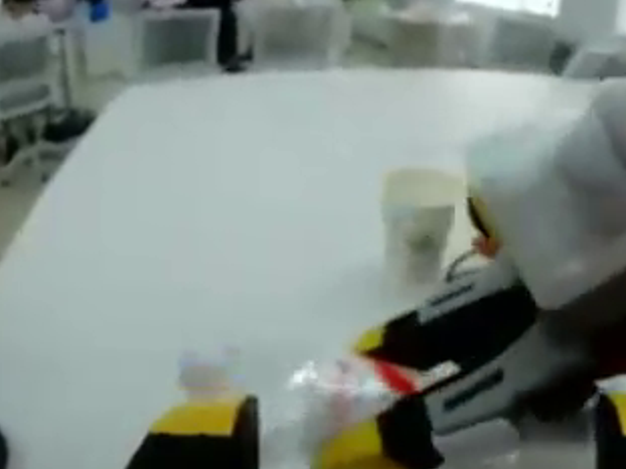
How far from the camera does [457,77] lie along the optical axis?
3.592 feet

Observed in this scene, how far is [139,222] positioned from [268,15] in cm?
195.1

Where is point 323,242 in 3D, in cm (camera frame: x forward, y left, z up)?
(41.5, -1.0, -0.8)

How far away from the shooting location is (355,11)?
317.4 centimetres

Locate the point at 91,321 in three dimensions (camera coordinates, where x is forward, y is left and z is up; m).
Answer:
(0.325, 0.193, -0.072)

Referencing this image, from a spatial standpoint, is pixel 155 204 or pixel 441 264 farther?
pixel 155 204

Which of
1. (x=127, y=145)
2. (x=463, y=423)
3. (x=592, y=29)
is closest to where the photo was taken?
(x=463, y=423)

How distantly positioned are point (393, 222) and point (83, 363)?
273 mm

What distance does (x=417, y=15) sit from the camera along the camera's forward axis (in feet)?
10.156

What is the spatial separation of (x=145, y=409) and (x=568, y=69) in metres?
1.602

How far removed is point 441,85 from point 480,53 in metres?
1.582

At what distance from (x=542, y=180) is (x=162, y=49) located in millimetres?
2380

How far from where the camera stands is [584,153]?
102 mm

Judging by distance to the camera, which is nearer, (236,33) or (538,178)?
(538,178)

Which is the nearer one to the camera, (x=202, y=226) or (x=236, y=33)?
(x=202, y=226)

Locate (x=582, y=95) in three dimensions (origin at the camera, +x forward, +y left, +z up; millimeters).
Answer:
(1047, -788, 425)

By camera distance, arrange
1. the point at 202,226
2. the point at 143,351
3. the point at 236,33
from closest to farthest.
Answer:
the point at 143,351 → the point at 202,226 → the point at 236,33

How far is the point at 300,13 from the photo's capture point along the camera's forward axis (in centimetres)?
209.7

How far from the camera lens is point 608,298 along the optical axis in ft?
0.380

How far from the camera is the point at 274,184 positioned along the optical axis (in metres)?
0.528

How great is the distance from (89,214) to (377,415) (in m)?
0.441

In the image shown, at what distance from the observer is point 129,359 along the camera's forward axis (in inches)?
11.50

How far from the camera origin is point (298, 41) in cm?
217.7
